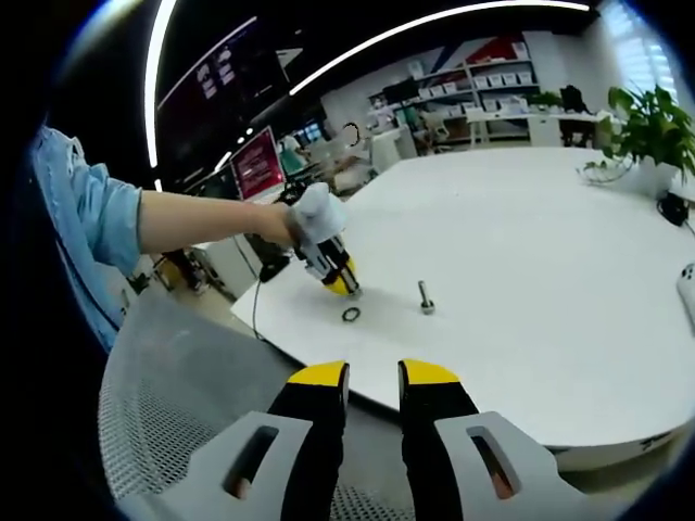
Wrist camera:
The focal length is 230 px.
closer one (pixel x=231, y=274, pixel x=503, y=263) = pixel x=503, y=263
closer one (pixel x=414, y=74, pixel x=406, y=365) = pixel x=406, y=365
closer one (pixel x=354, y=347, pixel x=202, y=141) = pixel x=354, y=347
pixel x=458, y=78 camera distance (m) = 3.56
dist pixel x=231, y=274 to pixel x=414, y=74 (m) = 5.54
